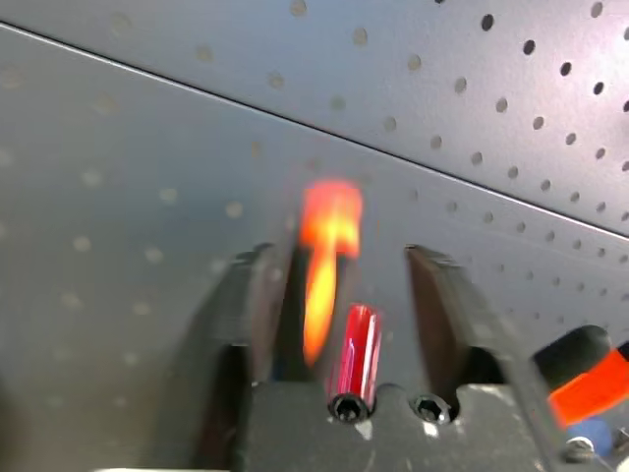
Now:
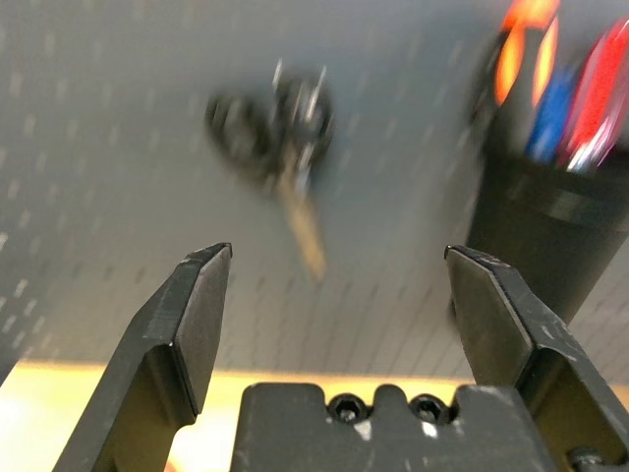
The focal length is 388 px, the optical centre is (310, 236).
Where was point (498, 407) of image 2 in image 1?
on the gripper
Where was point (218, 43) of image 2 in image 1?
out of view
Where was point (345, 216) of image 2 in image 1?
out of view
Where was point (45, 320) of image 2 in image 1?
out of view
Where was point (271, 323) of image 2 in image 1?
out of view
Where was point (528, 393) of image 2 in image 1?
on the gripper
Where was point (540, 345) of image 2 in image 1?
on the gripper
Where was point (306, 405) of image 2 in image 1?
on the gripper
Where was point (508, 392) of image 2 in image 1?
on the gripper
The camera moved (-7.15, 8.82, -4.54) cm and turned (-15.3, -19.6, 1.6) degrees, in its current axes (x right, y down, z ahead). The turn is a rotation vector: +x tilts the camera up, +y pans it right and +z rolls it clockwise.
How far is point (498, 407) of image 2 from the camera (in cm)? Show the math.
Same point in image 1: it moves with the camera, so can't triangulate
Estimated depth ≈ 6.2 cm
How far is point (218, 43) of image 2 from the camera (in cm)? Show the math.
Same point in image 1: out of view, so can't triangulate
Estimated depth ≈ 20.7 cm
